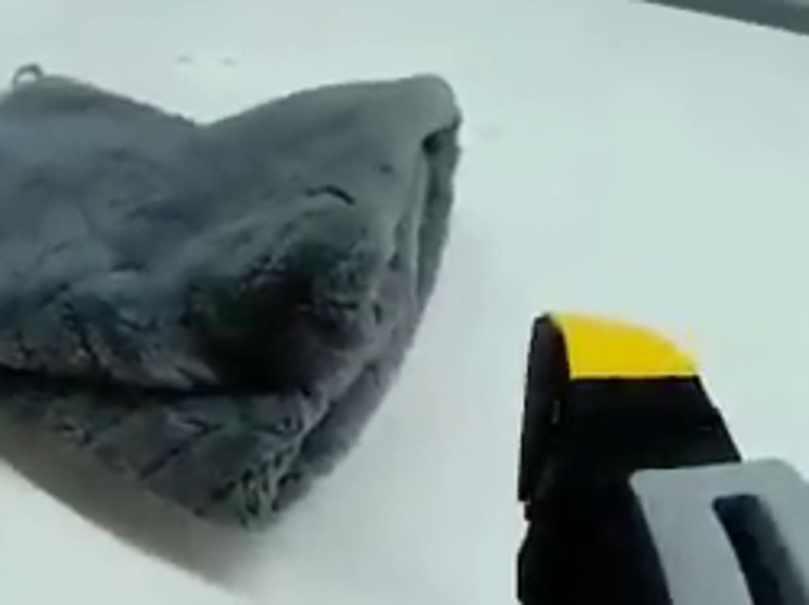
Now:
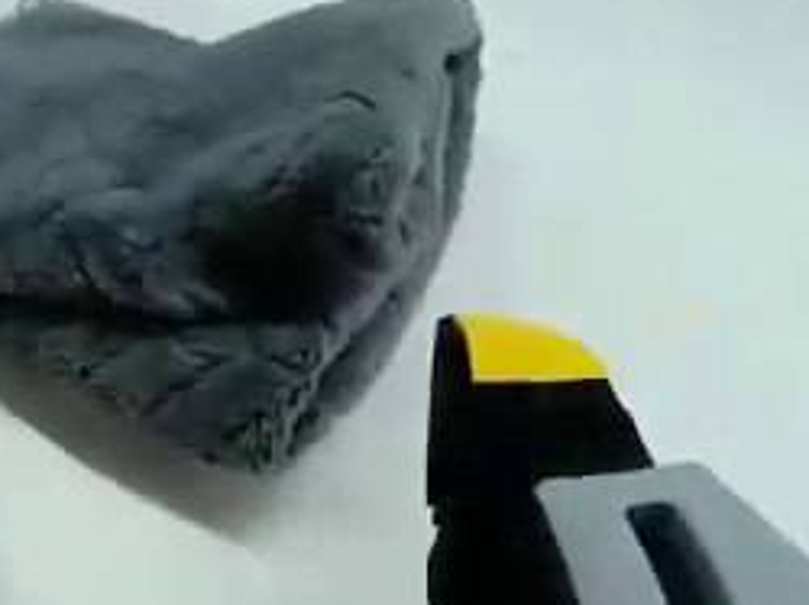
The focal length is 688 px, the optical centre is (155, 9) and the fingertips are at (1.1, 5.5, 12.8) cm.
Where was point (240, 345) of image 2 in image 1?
[229, 414]
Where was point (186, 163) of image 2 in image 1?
[178, 248]
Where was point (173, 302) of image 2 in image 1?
[169, 377]
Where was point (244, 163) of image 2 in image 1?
[232, 251]
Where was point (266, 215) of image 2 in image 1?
[251, 302]
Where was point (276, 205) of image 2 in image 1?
[260, 293]
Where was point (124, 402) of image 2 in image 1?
[123, 465]
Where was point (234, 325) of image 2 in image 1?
[224, 396]
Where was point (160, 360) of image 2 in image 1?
[157, 428]
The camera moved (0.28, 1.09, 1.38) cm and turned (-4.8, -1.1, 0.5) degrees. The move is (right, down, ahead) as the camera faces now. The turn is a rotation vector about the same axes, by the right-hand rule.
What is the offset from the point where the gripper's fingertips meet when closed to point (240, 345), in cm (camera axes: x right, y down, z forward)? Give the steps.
Same point in image 1: (229, 414)
Lens distortion: too large to triangulate
Depth ≈ 13.0 cm
Right of the camera ≈ 1.8 cm
Down from the camera ≈ 7.0 cm
From the fingertips = (right, down, depth) - fingertips = (1.8, 7.0, 13.0) - (1.1, 5.5, 12.8) = (0.7, 1.5, 0.2) cm
Between the fingers? maybe
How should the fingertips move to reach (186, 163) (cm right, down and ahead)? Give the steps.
Same point in image 1: (178, 248)
Lens distortion: too large to triangulate
Depth ≈ 16.3 cm
Right of the camera = (x - centre x) * depth / focal length = (186 - 155) * 16.3 / 688 = 0.7 cm
Down from the camera = (y - centre y) * depth / focal length = (163 - 9) * 16.3 / 688 = 3.6 cm
From the fingertips = (right, down, depth) - fingertips = (0.7, 3.6, 16.3) - (1.1, 5.5, 12.8) = (-0.4, -1.9, 3.5) cm
Between the fingers? no
